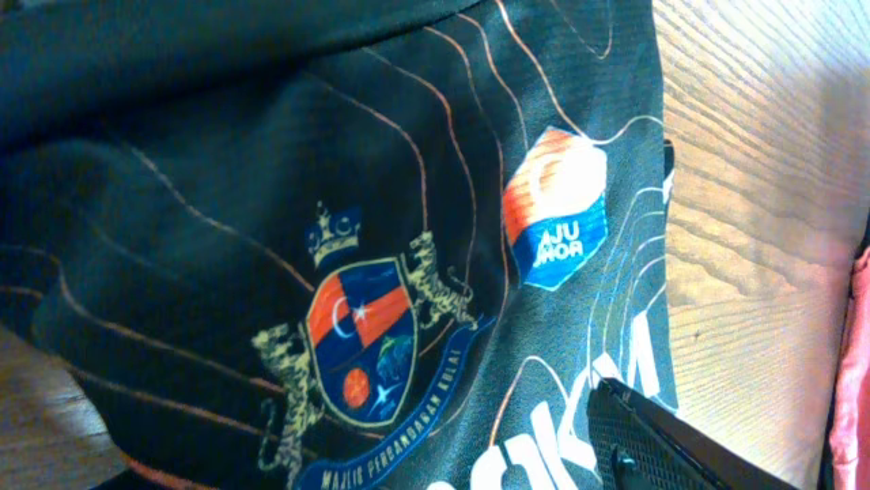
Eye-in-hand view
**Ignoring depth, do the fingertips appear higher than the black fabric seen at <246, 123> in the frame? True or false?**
false

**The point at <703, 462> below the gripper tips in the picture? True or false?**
true

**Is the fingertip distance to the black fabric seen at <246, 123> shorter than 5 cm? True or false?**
false

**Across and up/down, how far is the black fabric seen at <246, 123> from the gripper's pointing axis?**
left 3.6 cm, up 5.6 cm

